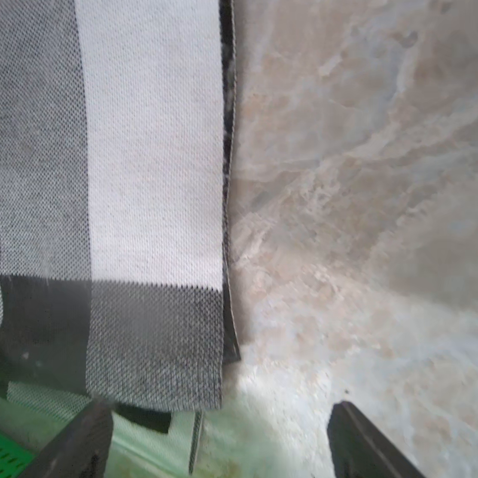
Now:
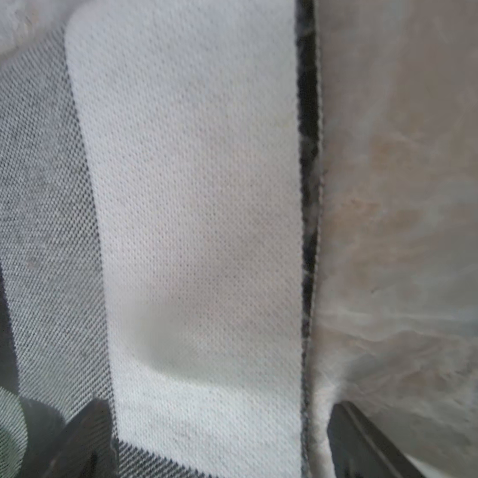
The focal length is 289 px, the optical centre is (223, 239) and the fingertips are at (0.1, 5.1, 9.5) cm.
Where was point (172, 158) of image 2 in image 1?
[143, 59]
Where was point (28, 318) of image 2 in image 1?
[15, 200]
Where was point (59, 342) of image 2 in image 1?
[44, 214]
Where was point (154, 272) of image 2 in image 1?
[127, 140]
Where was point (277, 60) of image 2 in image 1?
out of view
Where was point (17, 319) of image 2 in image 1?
[4, 204]
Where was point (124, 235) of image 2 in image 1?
[106, 117]
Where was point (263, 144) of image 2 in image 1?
[200, 50]
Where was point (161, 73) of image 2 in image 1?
[139, 1]
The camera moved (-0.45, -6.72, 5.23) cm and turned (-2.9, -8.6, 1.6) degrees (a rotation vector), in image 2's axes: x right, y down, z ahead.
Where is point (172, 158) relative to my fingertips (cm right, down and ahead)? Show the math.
In image 1: (143, 59)
Lens distortion: small, but non-square pixels can throw off triangulation
Depth by eye ≈ 9.7 cm
Right of the camera ≈ -1.7 cm
Down from the camera ≈ -2.5 cm
From the fingertips = (right, down, depth) - fingertips = (-1.7, -2.5, 9.7) - (0.1, 5.1, 9.5) = (-1.8, -7.6, 0.2) cm
Would closing now pinch that exact spot? no
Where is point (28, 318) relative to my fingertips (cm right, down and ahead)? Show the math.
In image 1: (15, 200)
Lens distortion: small
Without the rotation = (15, 200) rotated by (2.9, 8.6, -1.6) degrees = (73, 194)
Disparity in y = 194 - 318 = -124 px
Pixels from centre = 194 - 239 = -45 px
Depth = (focal length × move down - pixels from centre × move ahead) / disparity = (289 × (-6.72) - (-45) × 5.23) / (-124) = (-1942.08 - (-235.35)) / (-124) = -1706.73 / (-124) = 13.8 cm
Right of the camera ≈ -9.4 cm
Down from the camera ≈ 3.5 cm
From the fingertips = (right, down, depth) - fingertips = (-9.4, 3.5, 13.8) - (0.1, 5.1, 9.5) = (-9.5, -1.6, 4.3) cm
Would closing now pinch that exact spot? no
